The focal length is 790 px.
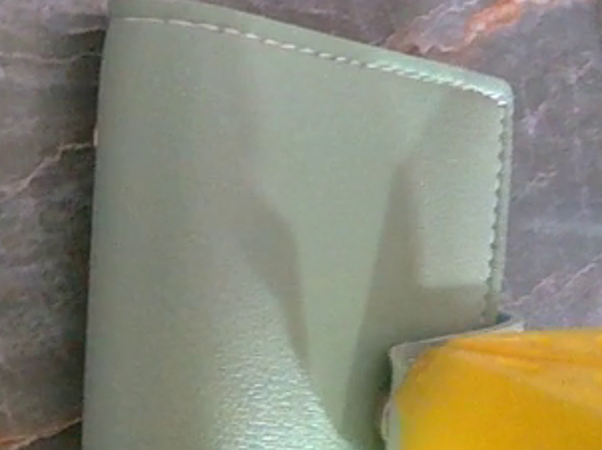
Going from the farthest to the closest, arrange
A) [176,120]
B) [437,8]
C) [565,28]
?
1. [565,28]
2. [437,8]
3. [176,120]

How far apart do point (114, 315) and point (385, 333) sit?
0.040m

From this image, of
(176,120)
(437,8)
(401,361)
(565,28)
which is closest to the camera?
(176,120)

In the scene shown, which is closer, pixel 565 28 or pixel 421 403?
pixel 421 403

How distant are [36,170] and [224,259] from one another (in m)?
0.025

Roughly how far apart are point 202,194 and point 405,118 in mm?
35

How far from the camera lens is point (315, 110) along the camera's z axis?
9.9cm

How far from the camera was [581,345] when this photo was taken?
0.111 meters

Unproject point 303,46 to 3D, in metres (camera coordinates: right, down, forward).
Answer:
(0.000, -0.022, 0.097)

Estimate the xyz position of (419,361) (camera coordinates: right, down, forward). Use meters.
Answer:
(0.016, 0.019, 0.107)

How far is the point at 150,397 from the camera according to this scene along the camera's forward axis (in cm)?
9.0

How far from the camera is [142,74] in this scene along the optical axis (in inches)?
3.44

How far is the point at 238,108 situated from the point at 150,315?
0.026 meters

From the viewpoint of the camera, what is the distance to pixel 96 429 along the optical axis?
0.092 m

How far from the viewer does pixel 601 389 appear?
0.091 meters

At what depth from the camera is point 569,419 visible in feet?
0.282

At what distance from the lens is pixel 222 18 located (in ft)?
0.294

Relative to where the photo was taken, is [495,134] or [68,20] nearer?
[68,20]

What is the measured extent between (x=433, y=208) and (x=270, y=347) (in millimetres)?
34

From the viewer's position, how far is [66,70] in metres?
0.094

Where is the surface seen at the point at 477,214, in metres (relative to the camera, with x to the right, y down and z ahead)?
(0.028, -0.002, 0.123)

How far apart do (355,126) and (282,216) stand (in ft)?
0.055

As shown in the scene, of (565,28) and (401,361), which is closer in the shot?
(401,361)
